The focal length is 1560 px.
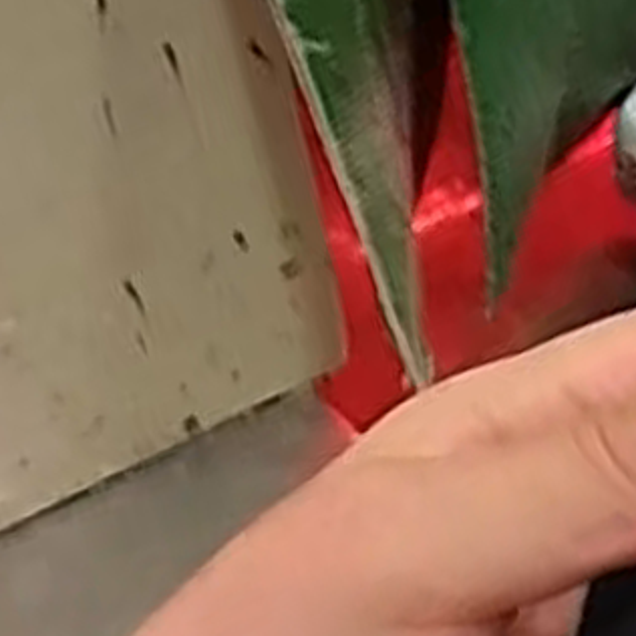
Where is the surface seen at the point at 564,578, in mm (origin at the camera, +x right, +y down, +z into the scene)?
(31, 33, 193)

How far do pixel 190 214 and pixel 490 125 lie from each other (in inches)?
3.19

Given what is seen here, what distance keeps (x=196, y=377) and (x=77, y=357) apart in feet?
0.112

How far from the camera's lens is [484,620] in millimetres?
197

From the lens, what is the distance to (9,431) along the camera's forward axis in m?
0.406

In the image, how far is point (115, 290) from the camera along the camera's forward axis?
15.77 inches

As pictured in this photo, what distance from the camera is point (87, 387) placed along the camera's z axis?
41.2 centimetres

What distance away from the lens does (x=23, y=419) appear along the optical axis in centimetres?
40.7

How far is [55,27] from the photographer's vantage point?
1.173 feet

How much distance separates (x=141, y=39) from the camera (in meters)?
0.373

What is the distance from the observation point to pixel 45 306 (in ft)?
1.301

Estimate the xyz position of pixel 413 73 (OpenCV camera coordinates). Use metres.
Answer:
(0.025, -0.065, 0.414)

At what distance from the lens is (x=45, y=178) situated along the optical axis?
0.375 m

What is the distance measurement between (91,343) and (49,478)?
39 mm

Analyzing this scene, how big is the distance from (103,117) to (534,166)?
133mm

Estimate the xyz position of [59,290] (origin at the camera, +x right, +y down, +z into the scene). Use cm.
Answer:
(-6.3, -0.7, 39.4)
